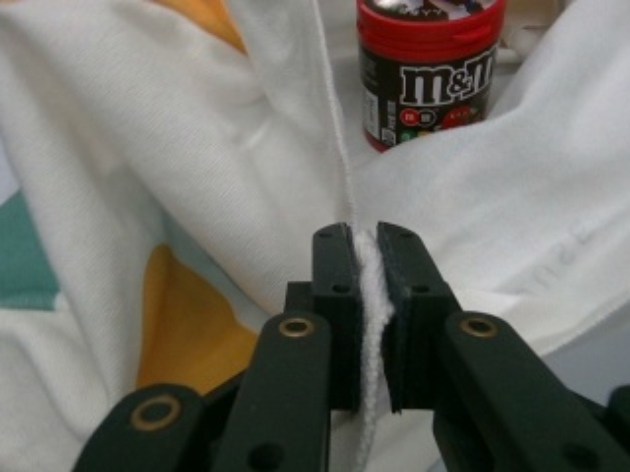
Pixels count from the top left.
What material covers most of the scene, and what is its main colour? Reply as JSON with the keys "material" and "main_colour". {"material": "fabric", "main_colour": "white"}
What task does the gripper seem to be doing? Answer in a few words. Gripping a piece of cloth
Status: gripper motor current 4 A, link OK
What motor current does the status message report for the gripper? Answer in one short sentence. The reported gripper motor current is 4 A.
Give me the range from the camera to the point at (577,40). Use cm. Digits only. 16.2
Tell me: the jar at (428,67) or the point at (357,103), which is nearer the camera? jar at (428,67)
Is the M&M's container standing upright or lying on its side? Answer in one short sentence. The M&M's container is standing upright.
